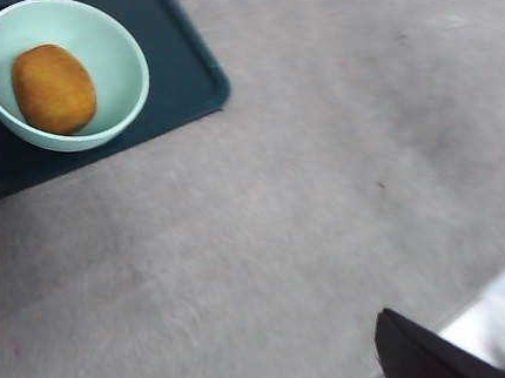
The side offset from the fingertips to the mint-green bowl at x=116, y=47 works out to 5.2 centimeters to the left.
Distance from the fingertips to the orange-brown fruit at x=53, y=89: 29.9 centimeters.
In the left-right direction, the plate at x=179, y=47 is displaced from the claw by 0.3 centimeters to the left.
